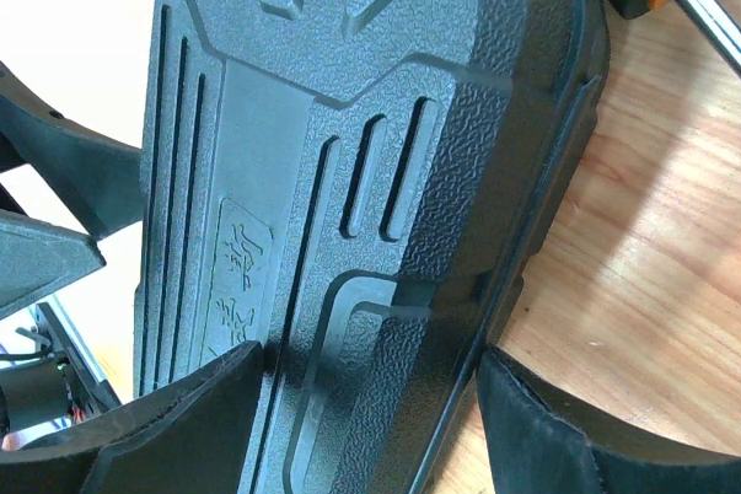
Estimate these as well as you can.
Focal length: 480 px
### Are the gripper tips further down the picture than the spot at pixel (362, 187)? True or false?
True

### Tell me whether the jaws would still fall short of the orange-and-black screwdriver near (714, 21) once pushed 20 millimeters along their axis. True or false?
True

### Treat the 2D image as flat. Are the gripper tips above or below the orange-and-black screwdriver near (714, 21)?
Below

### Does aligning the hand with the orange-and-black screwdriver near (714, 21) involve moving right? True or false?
True

